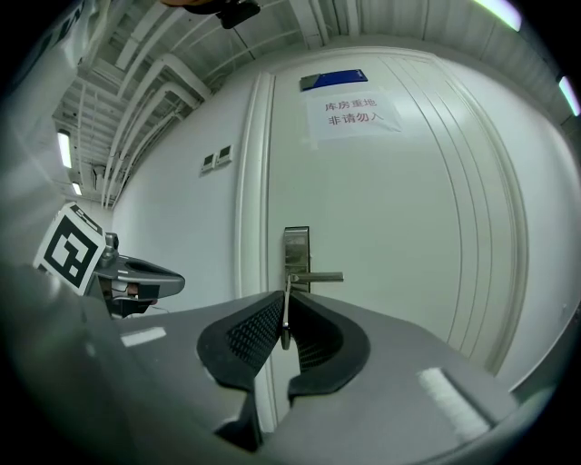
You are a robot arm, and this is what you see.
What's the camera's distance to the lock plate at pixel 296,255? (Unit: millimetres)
In this image, the depth of the lock plate at pixel 296,255 is roughly 352mm.
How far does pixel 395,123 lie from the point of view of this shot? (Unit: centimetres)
Measured from the camera, pixel 395,123 is 29.5cm away.
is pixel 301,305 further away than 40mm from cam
Yes
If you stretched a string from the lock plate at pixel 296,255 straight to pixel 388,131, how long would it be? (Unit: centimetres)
distance from the lock plate at pixel 296,255 to pixel 388,131 is roughly 45.3cm
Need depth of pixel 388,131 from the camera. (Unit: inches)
Relative to the camera, pixel 388,131 sits at a depth of 11.9in.
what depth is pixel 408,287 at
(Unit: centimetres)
In this image, the depth of pixel 408,287 is roughly 25.7cm.
